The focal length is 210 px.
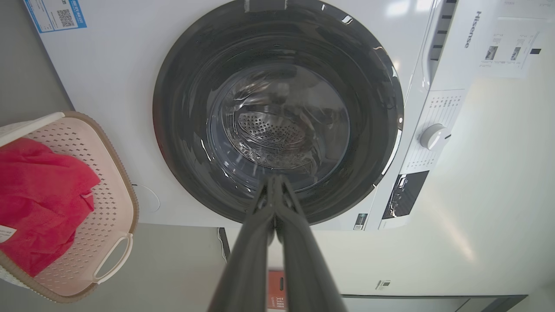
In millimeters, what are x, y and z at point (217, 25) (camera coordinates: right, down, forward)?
(-96, -203, 344)

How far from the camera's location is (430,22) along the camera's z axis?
0.335 m

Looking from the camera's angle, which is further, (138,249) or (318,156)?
(138,249)

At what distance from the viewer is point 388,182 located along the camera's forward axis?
501mm

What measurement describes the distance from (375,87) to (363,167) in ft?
0.544

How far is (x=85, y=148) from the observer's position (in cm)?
41.2

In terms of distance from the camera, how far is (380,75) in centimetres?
36.2

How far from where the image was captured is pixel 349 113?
422 millimetres

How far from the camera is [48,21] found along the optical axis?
38.0cm

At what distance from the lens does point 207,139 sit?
0.471 metres

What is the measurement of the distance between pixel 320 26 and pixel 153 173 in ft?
1.664

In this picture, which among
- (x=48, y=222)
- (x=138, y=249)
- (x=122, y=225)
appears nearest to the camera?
(x=48, y=222)

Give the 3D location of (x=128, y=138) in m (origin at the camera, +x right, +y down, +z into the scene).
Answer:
(-0.346, -0.026, 0.493)

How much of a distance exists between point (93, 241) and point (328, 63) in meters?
0.606

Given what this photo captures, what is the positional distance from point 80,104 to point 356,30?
1.943 feet

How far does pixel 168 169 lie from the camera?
52.9 cm

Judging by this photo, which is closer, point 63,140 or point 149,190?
point 63,140
